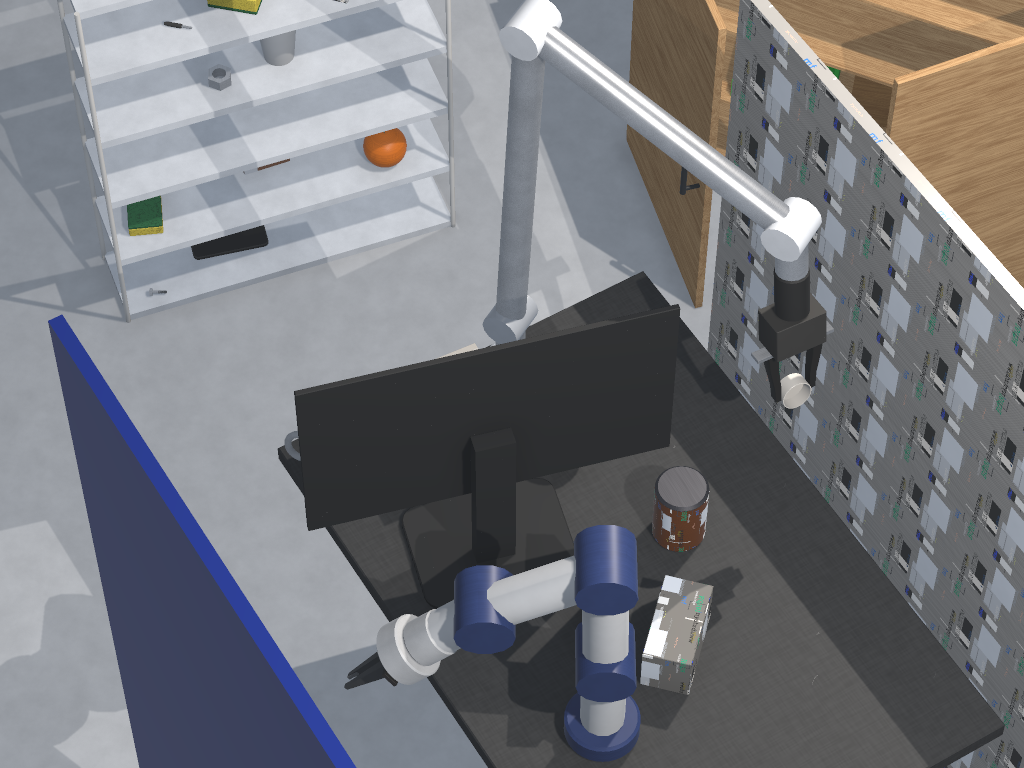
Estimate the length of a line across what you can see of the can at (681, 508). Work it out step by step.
Physical size ≈ 7.2 cm
Endpoints: (653, 507), (706, 510)
Size in pixels = √((706 - 653)² + (510 - 507)²) = 53 px
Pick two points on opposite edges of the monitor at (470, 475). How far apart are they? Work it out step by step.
Physical size ≈ 50.0 cm
Endpoints: (306, 513), (670, 430)
Size in pixels = √((670 - 306)² + (513 - 430)²) = 373 px
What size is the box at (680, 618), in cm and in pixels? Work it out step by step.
Physical size ≈ 14.8 cm
Endpoints: (661, 688), (691, 581)
Size in pixels = √((691 - 661)² + (688 - 581)²) = 111 px
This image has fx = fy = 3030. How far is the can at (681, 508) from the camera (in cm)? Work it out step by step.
Distance = focal length · physical size / size in pixels = 3030 · 7.2 / 53 = 411.6 cm
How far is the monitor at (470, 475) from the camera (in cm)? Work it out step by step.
Distance = focal length · physical size / size in pixels = 3030 · 50.0 / 373 = 406.2 cm
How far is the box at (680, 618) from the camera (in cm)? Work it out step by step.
Distance = focal length · physical size / size in pixels = 3030 · 14.8 / 111 = 404.0 cm
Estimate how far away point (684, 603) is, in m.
4.023
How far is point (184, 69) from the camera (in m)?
5.230
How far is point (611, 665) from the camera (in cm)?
380.4
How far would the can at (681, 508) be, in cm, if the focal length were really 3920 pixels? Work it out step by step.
Distance = focal length · physical size / size in pixels = 3920 · 7.2 / 53 = 532.5 cm
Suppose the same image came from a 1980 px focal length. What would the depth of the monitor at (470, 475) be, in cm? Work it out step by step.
Distance = focal length · physical size / size in pixels = 1980 · 50.0 / 373 = 265.4 cm
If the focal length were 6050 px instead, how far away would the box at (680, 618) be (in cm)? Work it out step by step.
Distance = focal length · physical size / size in pixels = 6050 · 14.8 / 111 = 806.7 cm
